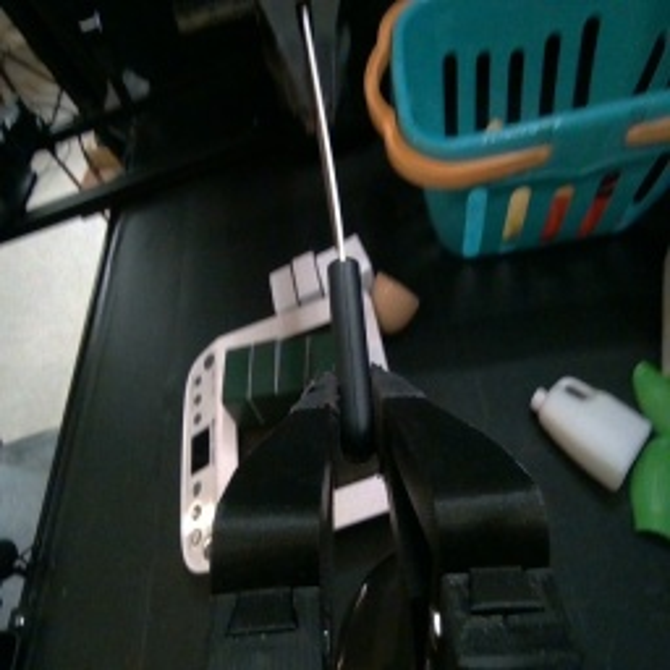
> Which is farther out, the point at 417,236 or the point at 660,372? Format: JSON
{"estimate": "point at 417,236"}
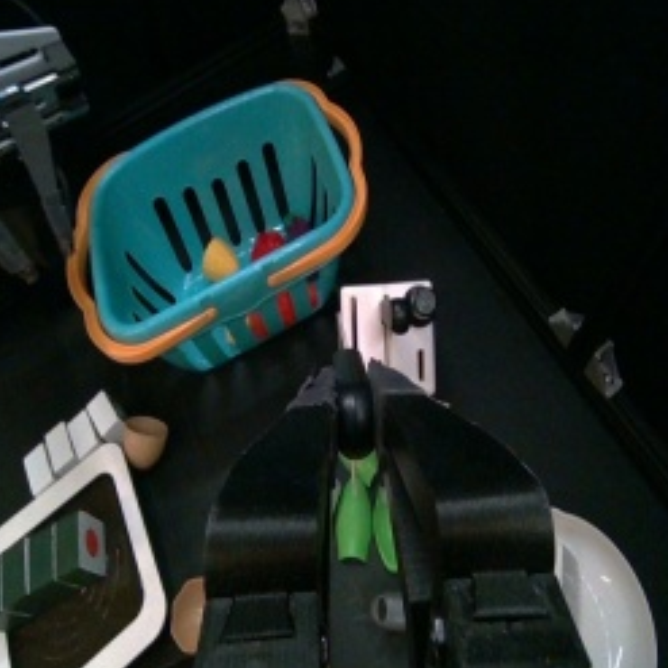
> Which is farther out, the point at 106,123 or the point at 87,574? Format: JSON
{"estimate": "point at 106,123"}
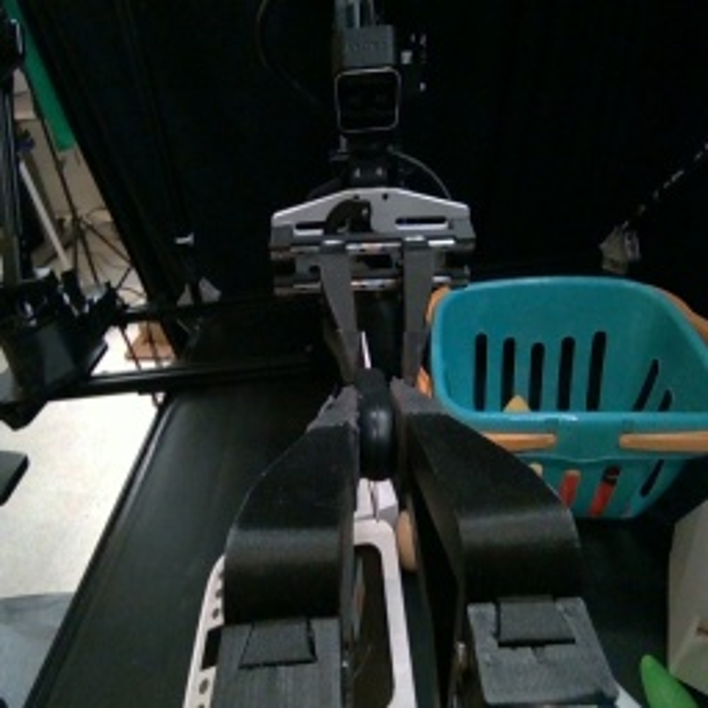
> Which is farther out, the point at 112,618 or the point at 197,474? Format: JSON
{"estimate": "point at 197,474"}
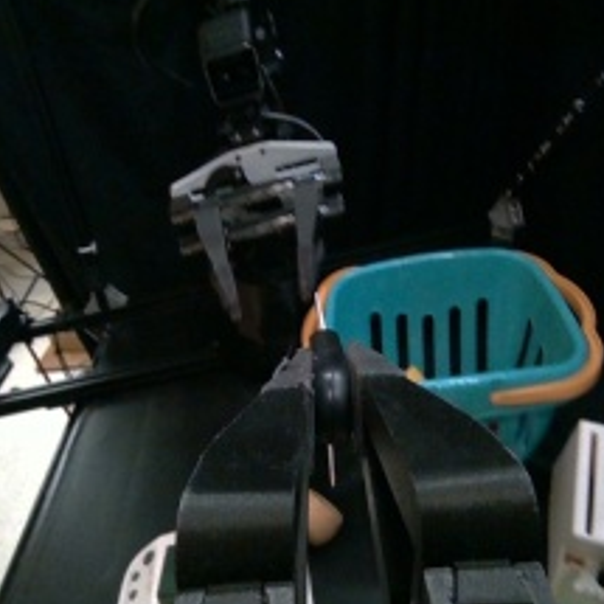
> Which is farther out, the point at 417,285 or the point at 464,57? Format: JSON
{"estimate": "point at 464,57"}
